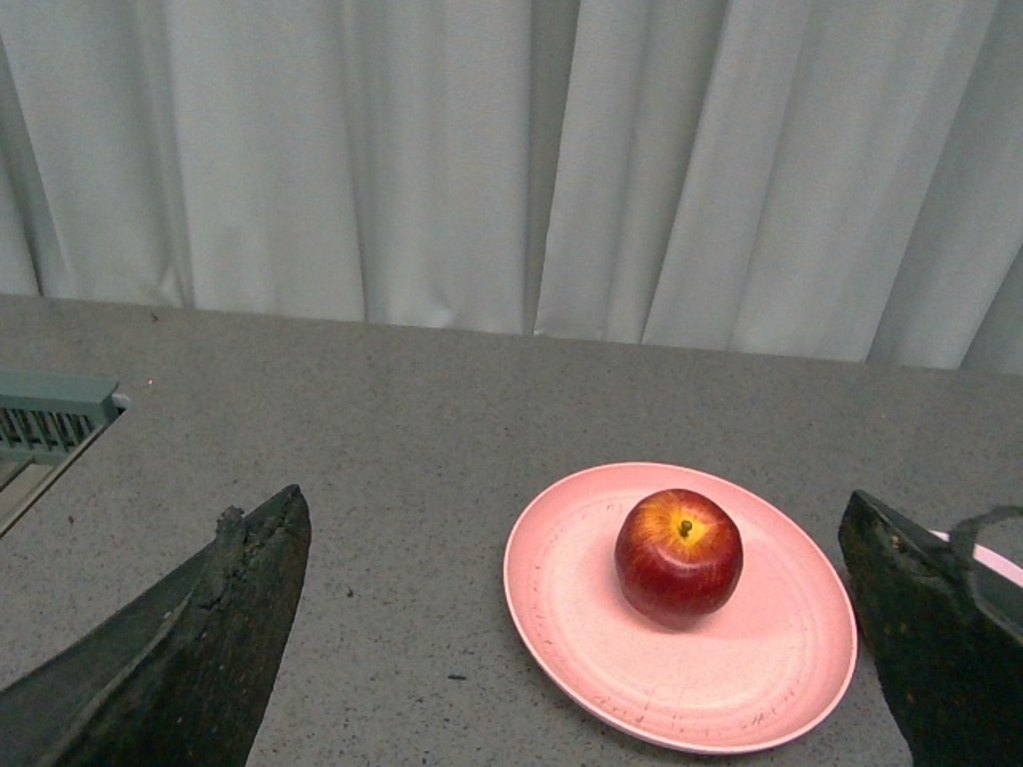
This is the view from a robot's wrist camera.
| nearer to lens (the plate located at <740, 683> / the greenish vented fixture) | the plate |
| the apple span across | 76 mm |
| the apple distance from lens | 382 mm |
